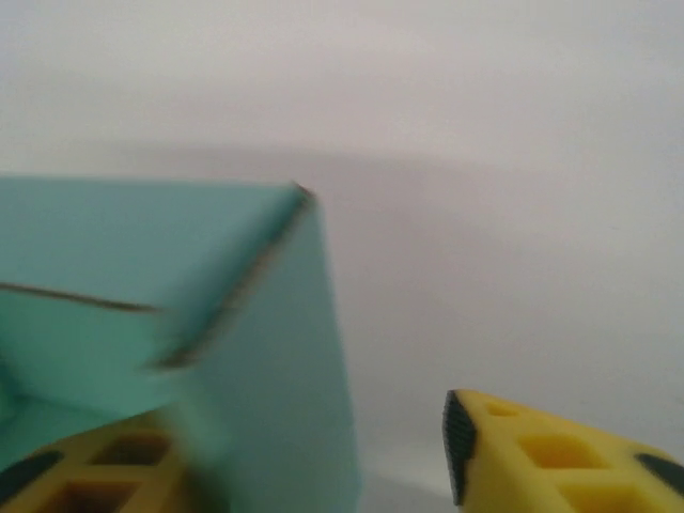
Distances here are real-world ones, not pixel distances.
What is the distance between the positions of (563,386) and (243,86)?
241 mm

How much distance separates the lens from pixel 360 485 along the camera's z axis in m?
0.166

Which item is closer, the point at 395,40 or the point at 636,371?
the point at 636,371

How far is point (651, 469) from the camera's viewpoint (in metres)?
0.060

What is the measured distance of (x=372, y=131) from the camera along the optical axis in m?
0.236

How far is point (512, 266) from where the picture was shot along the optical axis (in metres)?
0.195

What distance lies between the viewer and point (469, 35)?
25.7 centimetres

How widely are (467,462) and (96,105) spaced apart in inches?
11.84

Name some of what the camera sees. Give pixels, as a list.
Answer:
- teal wall (267, 352)

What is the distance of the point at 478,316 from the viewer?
18.7cm

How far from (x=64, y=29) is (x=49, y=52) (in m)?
0.024

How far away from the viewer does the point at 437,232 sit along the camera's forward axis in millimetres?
206

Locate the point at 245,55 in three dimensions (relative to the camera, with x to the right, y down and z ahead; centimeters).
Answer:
(-6.5, -13.2, 27.3)

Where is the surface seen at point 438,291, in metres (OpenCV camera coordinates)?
(0.044, 0.016, 0.194)

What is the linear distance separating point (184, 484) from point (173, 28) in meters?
0.318

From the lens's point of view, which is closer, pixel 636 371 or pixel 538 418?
pixel 538 418

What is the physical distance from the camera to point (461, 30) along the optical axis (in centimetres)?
26.0

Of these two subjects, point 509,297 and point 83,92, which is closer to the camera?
point 509,297
